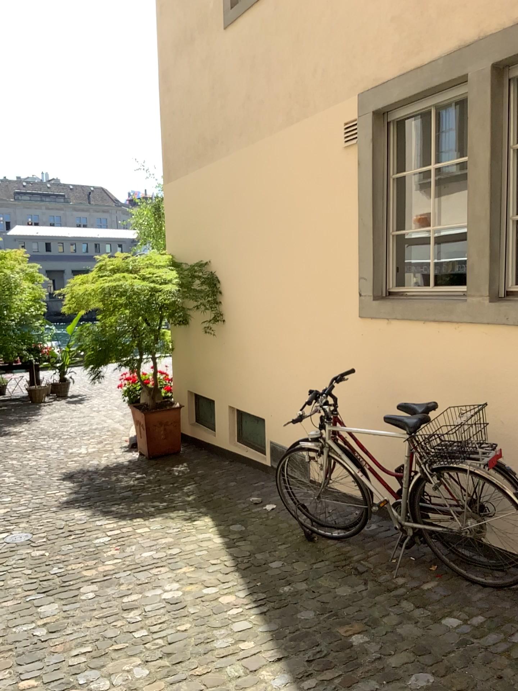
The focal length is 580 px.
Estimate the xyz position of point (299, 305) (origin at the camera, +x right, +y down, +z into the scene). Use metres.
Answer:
(0.33, -0.32, 4.76)

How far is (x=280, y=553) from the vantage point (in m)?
3.61

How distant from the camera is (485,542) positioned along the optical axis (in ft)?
11.0

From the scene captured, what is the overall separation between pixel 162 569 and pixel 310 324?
2177 mm

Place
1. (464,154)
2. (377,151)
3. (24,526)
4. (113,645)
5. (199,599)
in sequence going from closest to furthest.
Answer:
(113,645) → (199,599) → (464,154) → (377,151) → (24,526)

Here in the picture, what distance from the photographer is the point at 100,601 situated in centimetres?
309

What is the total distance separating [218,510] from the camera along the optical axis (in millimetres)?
4492

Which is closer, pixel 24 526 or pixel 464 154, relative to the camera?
pixel 464 154

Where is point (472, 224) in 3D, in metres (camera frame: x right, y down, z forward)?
(1.19, -0.67, 3.22)

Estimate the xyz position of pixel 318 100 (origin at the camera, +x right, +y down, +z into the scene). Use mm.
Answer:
(443, -1851, 4379)

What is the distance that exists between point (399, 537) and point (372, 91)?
9.43ft

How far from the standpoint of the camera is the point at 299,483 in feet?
15.2

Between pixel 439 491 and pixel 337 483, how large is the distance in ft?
3.81

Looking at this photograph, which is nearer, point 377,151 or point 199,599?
point 199,599

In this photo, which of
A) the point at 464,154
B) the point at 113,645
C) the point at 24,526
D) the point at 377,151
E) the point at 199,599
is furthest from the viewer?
the point at 24,526

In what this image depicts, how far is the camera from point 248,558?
3.55 meters

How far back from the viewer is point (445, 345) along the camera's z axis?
350 cm

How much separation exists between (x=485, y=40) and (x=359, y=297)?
171 cm

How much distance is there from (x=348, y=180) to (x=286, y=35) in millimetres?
1427

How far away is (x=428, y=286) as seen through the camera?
4.19 metres

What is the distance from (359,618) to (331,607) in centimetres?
16

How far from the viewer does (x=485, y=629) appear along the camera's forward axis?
2605 millimetres

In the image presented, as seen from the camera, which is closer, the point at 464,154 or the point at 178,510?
the point at 464,154
